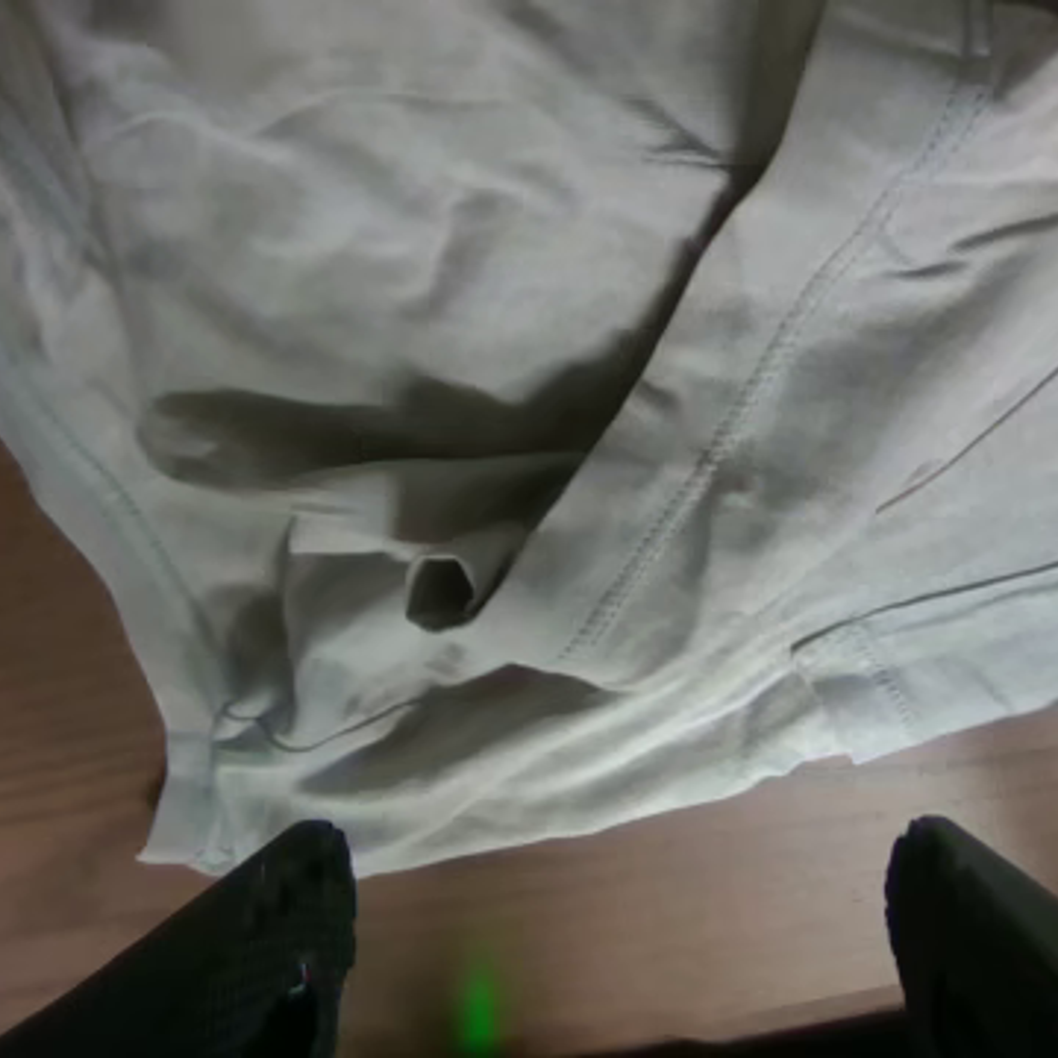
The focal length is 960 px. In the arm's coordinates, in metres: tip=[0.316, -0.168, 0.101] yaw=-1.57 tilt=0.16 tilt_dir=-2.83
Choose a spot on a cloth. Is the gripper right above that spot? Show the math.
Cloth: pixel (692, 395)
Going straight down, the gripper lands at: (593, 382)
Gap right in the image ≈ 0.019 m
Gap up in the image ≈ 0.000 m
Image right, in the arm's axes = (cos(yaw), sin(yaw)) = (cos(-1.57), sin(-1.57)) = (0.001, -1.000)
Image up, in the arm's axes = (-sin(yaw), cos(yaw)) = (1.000, 0.001)
Move = gap right * image right + gap up * image up = 0.019 * (0.001, -1.000) + 0.000 * (1.000, 0.001) = (0.000, -0.019) m
Target = tip + move = (0.316, -0.168) + (0.000, -0.019) = (0.316, -0.187) m
Length of the move = sqrt(0.000^2 + (-0.019)^2) = 0.019 m
Lined up (within 0.02 m)? 0.019 < 0.02, so yes
